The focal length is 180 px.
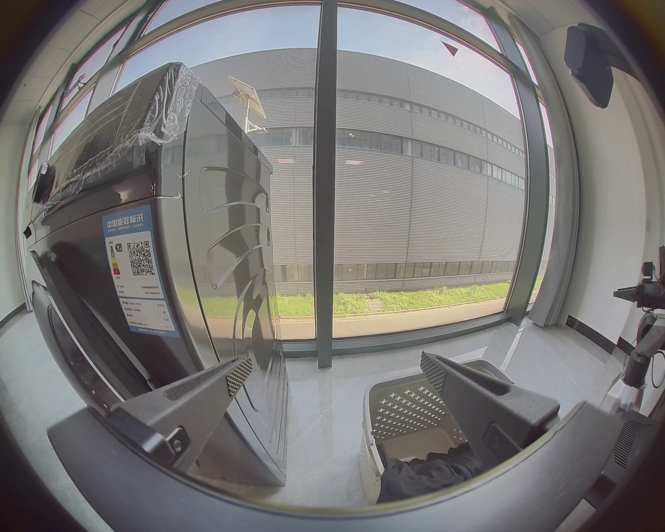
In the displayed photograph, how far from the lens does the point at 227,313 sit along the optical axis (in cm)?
19.9

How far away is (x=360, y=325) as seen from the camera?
945mm

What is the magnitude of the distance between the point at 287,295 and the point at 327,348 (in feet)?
1.005

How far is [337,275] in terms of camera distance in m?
0.843

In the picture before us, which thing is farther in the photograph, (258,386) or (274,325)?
(274,325)

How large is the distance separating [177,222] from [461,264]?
1.184m

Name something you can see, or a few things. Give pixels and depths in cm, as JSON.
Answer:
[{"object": "machine", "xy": [174, 242], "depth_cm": 11.1}]

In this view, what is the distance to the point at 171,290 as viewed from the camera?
0.371 ft

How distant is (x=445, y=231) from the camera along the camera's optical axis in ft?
2.751

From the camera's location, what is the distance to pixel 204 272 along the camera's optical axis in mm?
154

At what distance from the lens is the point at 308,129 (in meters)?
0.641

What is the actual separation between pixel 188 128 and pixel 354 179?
2.322 ft

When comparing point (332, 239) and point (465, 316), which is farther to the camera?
point (465, 316)

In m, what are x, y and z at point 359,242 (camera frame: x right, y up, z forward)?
(0.125, 0.106, 0.808)

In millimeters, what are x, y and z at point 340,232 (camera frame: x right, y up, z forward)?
(36, 148, 787)

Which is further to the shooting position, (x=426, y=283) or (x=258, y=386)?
(x=426, y=283)

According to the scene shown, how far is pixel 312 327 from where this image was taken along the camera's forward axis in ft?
2.903

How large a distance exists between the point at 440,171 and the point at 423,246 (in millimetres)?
386
